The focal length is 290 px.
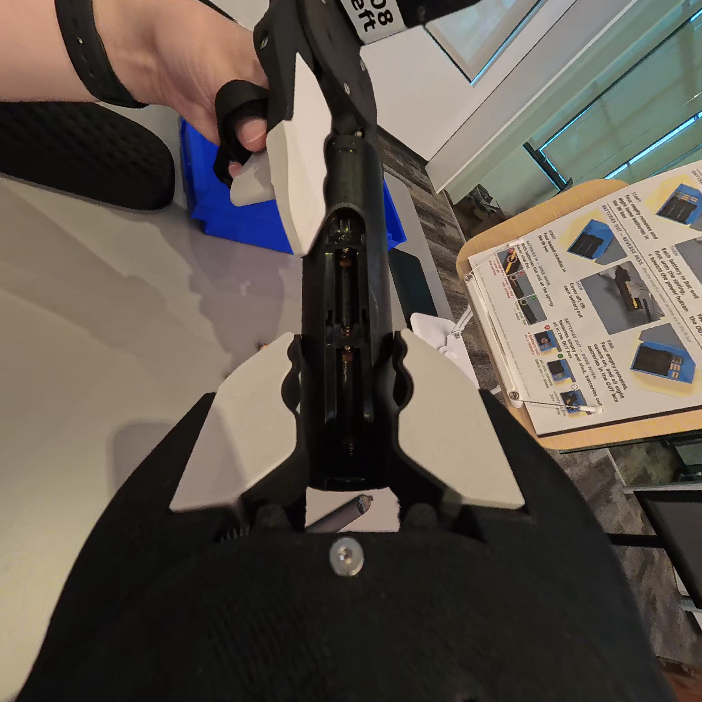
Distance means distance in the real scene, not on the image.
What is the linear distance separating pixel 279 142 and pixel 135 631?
160 millimetres

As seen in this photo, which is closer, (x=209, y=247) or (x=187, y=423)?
(x=187, y=423)

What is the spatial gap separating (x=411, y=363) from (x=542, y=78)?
143.82 inches

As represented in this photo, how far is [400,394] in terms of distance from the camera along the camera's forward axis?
0.105 meters

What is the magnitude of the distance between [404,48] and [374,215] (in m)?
3.255

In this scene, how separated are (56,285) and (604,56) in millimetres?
3941

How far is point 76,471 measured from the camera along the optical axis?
223mm

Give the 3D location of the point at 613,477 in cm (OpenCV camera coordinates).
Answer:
(256.3, 123.6, 287.4)

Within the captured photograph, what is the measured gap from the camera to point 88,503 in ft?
0.722

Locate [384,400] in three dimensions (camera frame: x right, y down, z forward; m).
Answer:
(0.015, 0.021, 0.127)

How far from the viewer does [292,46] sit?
13.5 centimetres

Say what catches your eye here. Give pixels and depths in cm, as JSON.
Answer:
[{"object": "instruction sheet", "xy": [592, 323], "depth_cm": 38.1}]

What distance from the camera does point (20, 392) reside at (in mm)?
222

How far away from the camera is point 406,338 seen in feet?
0.393

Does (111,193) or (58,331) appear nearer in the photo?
(58,331)

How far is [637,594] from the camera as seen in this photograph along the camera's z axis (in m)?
2.194

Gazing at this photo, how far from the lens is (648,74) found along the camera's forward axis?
9.841ft
